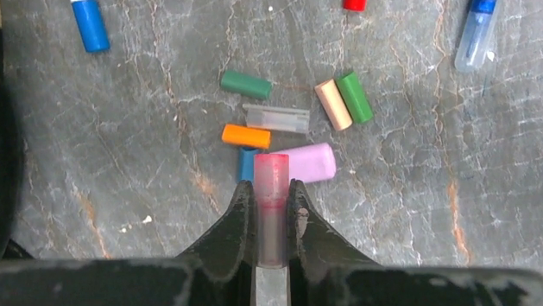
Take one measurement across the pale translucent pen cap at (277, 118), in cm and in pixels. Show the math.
Real size: about 3.9 cm
Edges: (247, 115), (308, 122)
Size in the image = sqrt((308 - 247)^2 + (122 - 115)^2) = 61 px
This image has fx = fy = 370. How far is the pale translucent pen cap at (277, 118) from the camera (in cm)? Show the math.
Depth = focal length * real size / size in the image = 370 * 3.9 / 61 = 23.7 cm
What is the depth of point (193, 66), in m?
0.242
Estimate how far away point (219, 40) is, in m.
0.235
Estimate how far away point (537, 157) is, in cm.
22.8
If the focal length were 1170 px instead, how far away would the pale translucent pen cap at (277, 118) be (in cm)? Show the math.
Depth = focal length * real size / size in the image = 1170 * 3.9 / 61 = 74.8 cm
